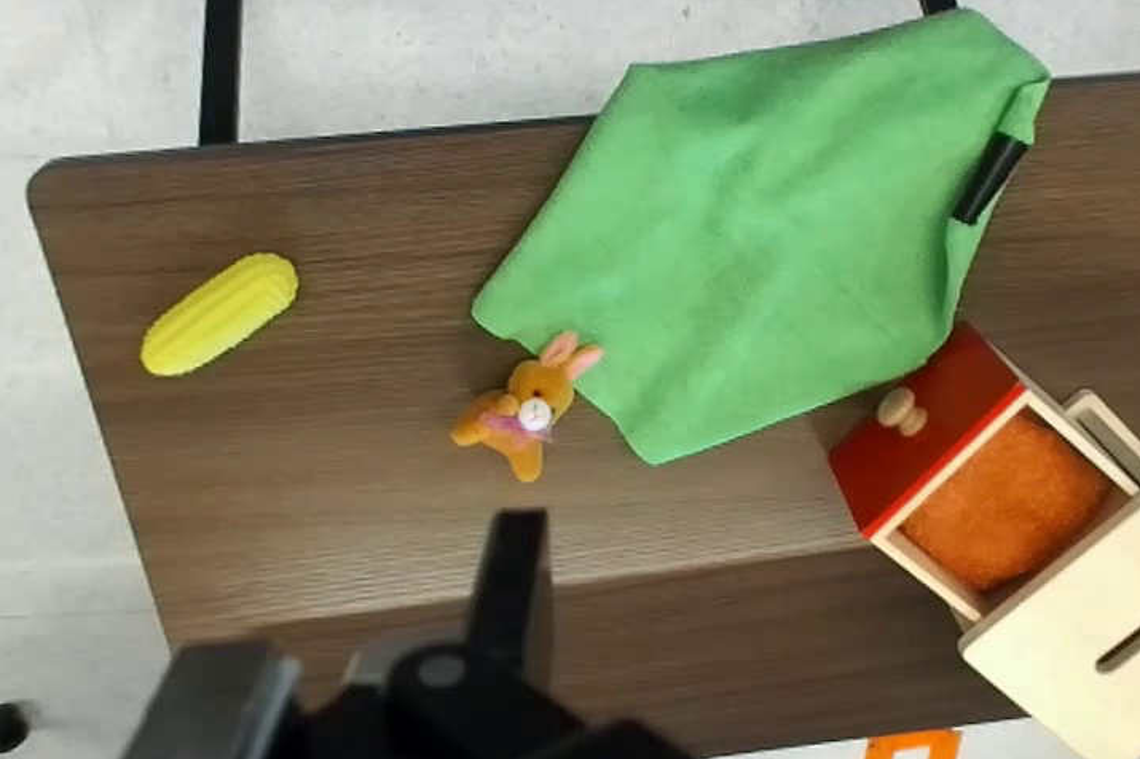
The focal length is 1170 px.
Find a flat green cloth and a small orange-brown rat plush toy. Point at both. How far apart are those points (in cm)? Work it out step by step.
Flat green cloth: at (754, 243), depth ≈ 60.9 cm
Small orange-brown rat plush toy: at (511, 423), depth ≈ 63.4 cm
Difference in the image plane ≈ 16.1 cm
Depth difference = 63.4 - 60.9 = 2.5 cm
Distance = √(difference in the image plane² + depth difference²) = √(16.1² + 2.5²) = 16.3 cm
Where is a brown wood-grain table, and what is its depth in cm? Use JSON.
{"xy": [338, 498], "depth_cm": 67.0}
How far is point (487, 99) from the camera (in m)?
1.232
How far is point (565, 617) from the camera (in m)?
0.726
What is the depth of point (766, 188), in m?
0.597
